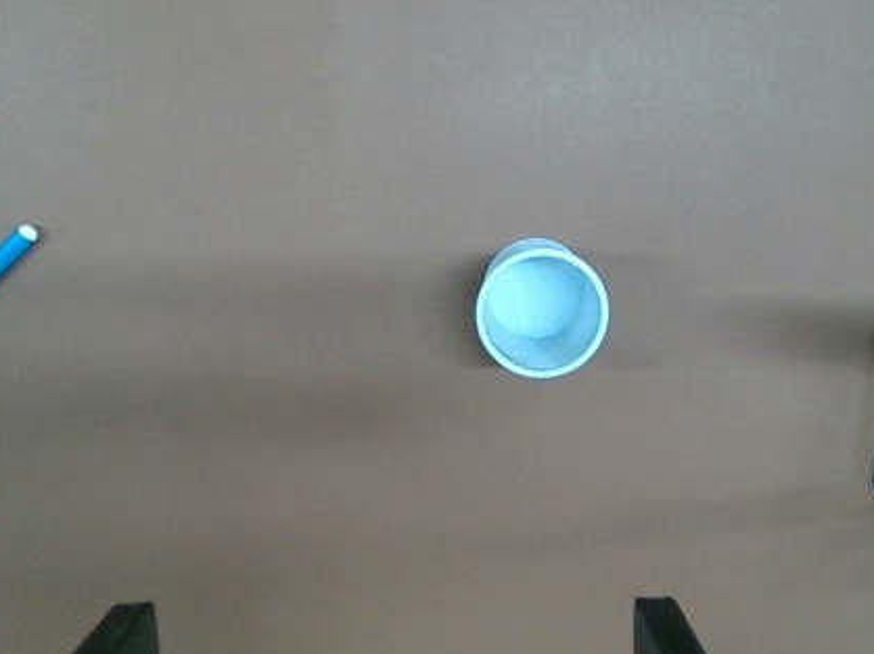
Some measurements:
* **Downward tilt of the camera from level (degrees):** 78°
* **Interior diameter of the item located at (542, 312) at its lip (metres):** 0.082 m
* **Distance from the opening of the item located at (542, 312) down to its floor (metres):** 0.090 m
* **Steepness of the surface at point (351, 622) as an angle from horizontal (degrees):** 0°
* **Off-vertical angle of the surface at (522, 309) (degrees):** 89°
